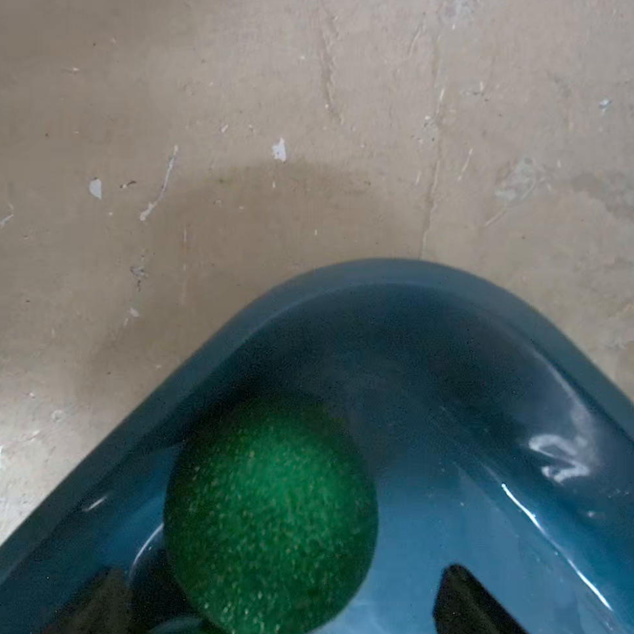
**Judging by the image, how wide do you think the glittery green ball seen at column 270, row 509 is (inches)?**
Something like 2.1 in.

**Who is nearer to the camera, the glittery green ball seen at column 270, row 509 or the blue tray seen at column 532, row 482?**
Looks like the glittery green ball.

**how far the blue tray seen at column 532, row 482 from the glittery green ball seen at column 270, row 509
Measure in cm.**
roughly 9.2 cm

